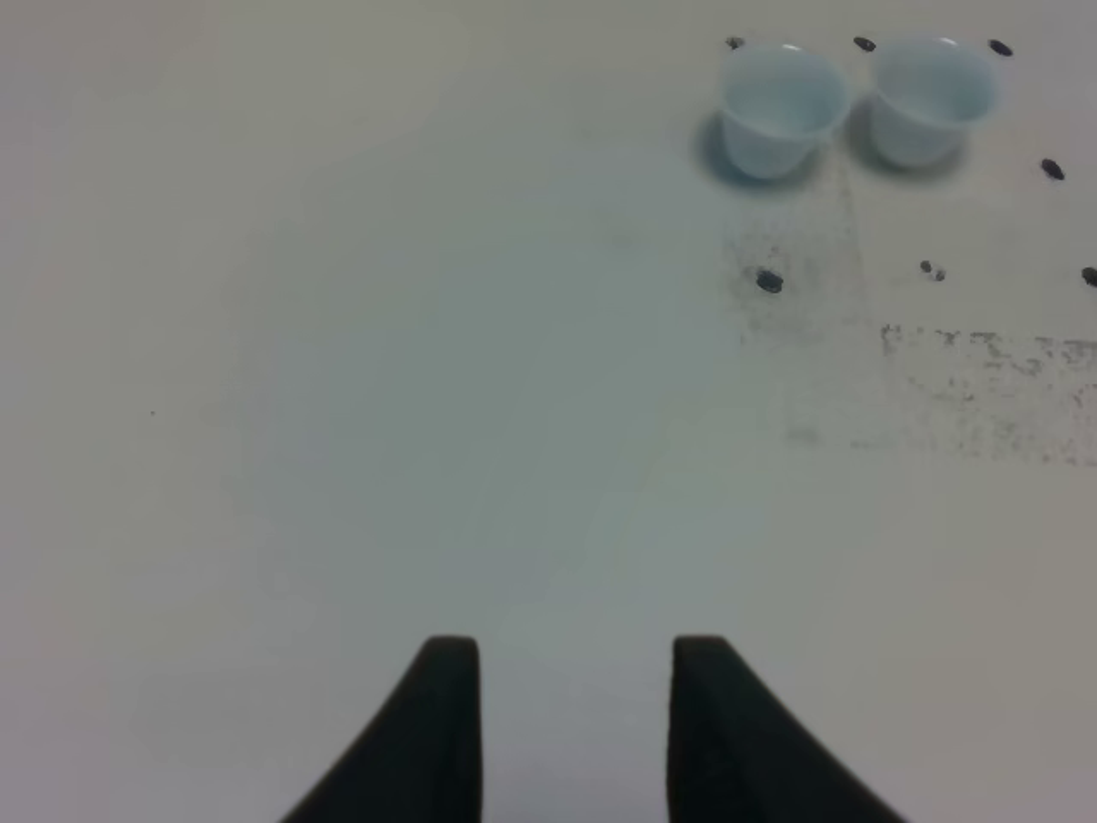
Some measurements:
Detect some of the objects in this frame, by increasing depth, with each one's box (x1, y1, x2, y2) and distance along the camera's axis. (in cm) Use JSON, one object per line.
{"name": "white cup", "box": [722, 45, 850, 180], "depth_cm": 46.1}
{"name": "white cup", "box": [871, 38, 999, 168], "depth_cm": 47.5}

